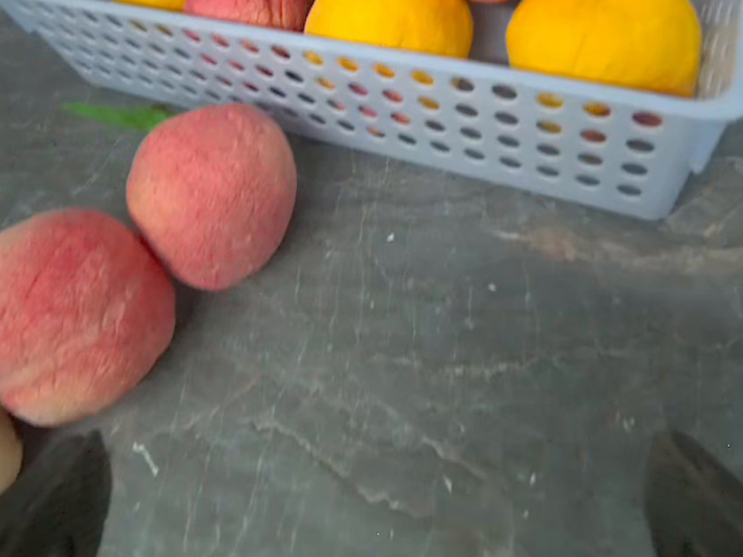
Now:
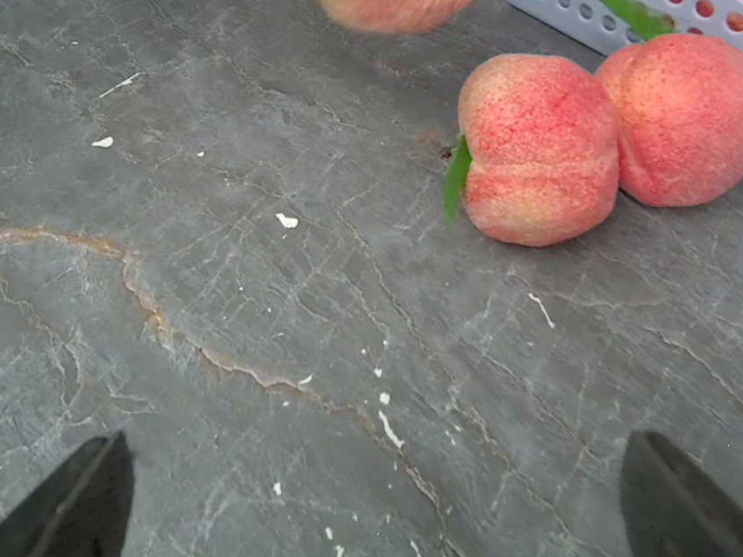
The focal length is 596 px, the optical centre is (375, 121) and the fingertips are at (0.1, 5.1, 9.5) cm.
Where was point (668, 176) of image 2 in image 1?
[207, 270]
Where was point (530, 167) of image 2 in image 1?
[29, 370]
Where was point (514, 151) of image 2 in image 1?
[2, 366]
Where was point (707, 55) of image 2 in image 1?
[184, 146]
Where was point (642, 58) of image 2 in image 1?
[137, 168]
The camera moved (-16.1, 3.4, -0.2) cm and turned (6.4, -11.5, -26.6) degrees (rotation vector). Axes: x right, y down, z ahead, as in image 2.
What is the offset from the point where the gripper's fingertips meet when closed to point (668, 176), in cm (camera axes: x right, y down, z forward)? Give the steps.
In image 1: (207, 270)
Lens distortion: small
Corrected for the turn = (207, 270) rotated by (-6.4, 11.5, 26.6) degrees = (262, 268)
Disparity in x = 262 - 668 = -406 px
Pixels from centre = 262 - 375 = -113 px
Depth = (focal length · move right - pixels from centre · move ahead) / disparity = (596 · (-16.1) - (-113) · (-0.2)) / (-406) = (-9595.6 - 22.6) / (-406) = -9618.2 / (-406) = 23.7 cm
Right of the camera ≈ 11.7 cm
Down from the camera ≈ 2.0 cm
From the fingertips = (right, down, depth) - fingertips = (11.7, 2.0, 23.7) - (0.1, 5.1, 9.5) = (11.6, -3.1, 14.2) cm
Would the fingertips close on that exact spot? no
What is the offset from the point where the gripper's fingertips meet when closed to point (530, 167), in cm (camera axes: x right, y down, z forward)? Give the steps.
In image 1: (29, 370)
Lens distortion: small
Corrected for the turn = (29, 370) rotated by (-6.4, 11.5, 26.6) degrees = (80, 272)
Disparity in x = 80 - 530 = -450 px
Pixels from centre = 80 - 375 = -295 px
Depth = (focal length · move right - pixels from centre · move ahead) / disparity = (596 · (-16.1) - (-295) · (-0.2)) / (-450) = (-9595.6 - 59) / (-450) = -9654.6 / (-450) = 21.5 cm
Right of the camera ≈ 5.6 cm
Down from the camera ≈ 1.5 cm
From the fingertips = (right, down, depth) - fingertips = (5.6, 1.5, 21.5) - (0.1, 5.1, 9.5) = (5.5, -3.6, 12.0) cm
Would the fingertips close on that exact spot? no
